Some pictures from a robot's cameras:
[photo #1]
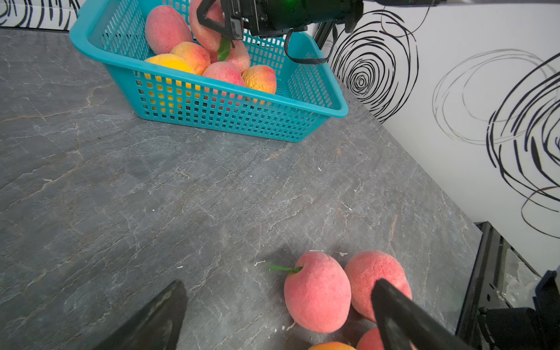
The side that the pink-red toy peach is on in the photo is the left.
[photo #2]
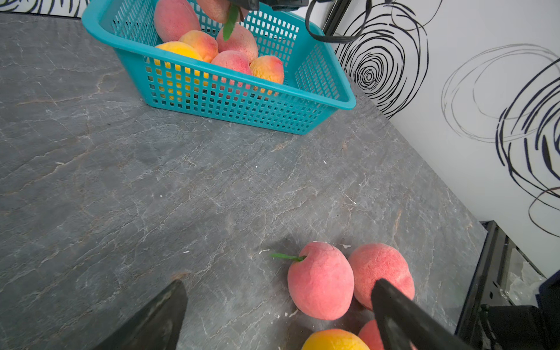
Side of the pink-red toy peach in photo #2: left.
